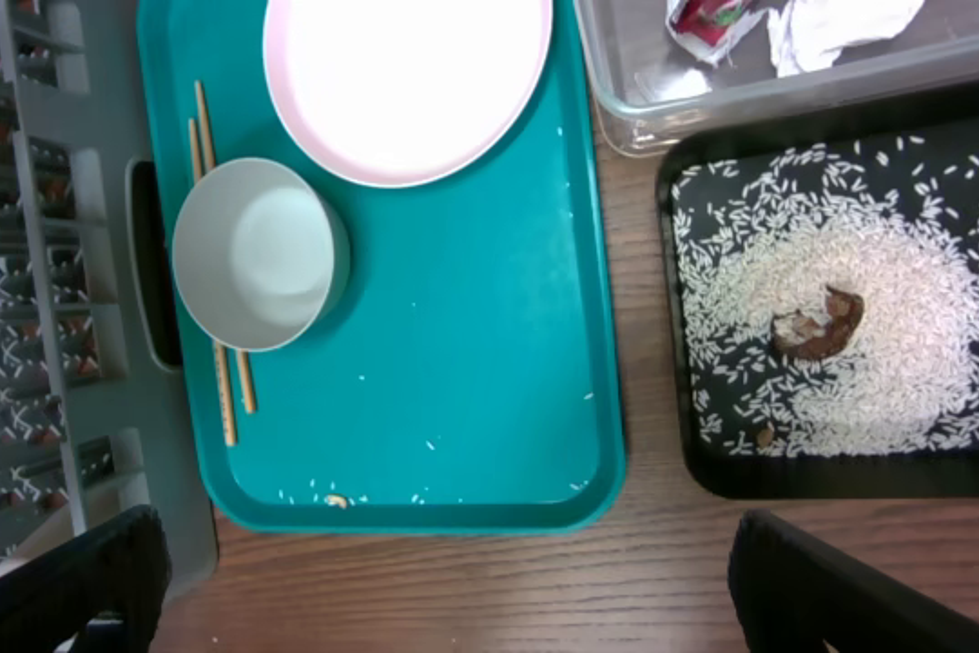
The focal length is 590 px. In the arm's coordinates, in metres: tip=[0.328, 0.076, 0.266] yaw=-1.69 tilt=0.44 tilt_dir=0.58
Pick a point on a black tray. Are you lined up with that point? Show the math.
Black tray: pixel (969, 472)
Spot straight below the gripper: (578, 342)
Offset right in the image ≈ 0.195 m
Offset up in the image ≈ -0.057 m
Image right, in the arm's axes = (cos(yaw), sin(yaw)) = (cos(-1.69), sin(-1.69)) = (-0.119, -0.993)
Image up, in the arm's axes = (-sin(yaw), cos(yaw)) = (0.993, -0.119)
Move = offset right * image right + offset up * image up = 0.195 * (-0.119, -0.993) + (-0.057) * (0.993, -0.119) = (-0.080, -0.187) m
Goal = tip + move = (0.328, 0.076) + (-0.080, -0.187) = (0.248, -0.111) m
Length of the move = sqrt((-0.080)^2 + (-0.187)^2) = 0.203 m
Lined up (within 0.02 m)? 0.203 >= 0.02, so no
